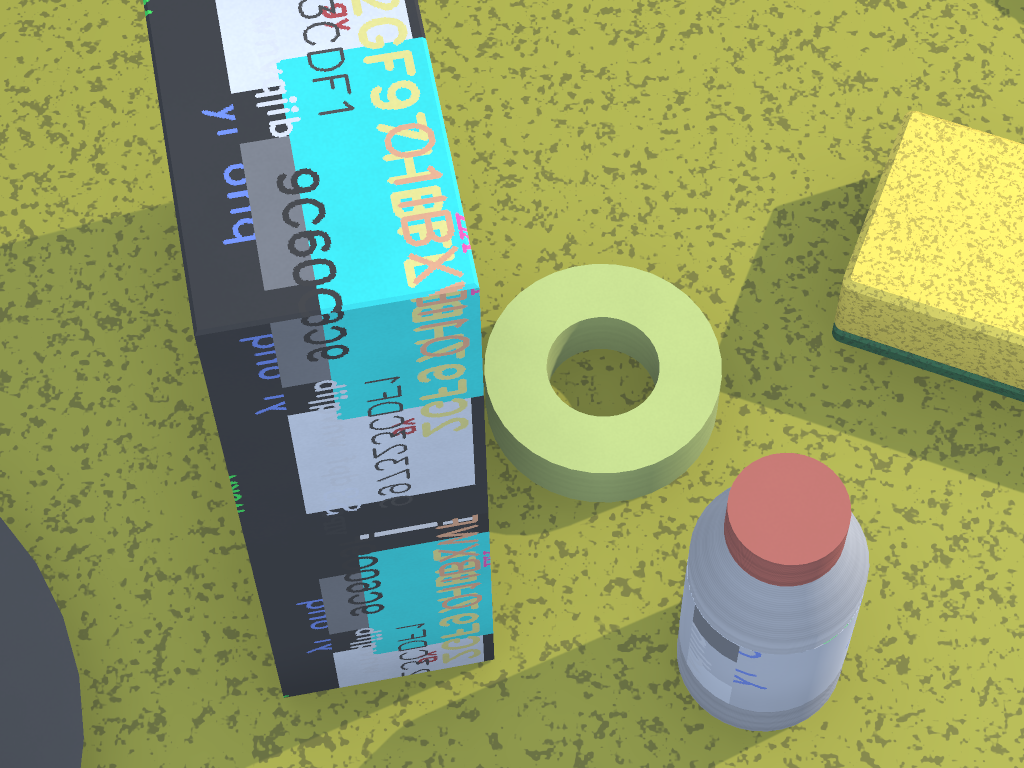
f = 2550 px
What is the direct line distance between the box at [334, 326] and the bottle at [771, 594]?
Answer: Straight line: 15.7 centimeters.
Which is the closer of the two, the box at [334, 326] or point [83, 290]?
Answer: Closer: the box at [334, 326]
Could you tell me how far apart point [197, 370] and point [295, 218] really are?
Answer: My estimate is 22.5 centimeters.
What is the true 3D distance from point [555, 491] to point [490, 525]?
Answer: It's about 2.1 centimeters.
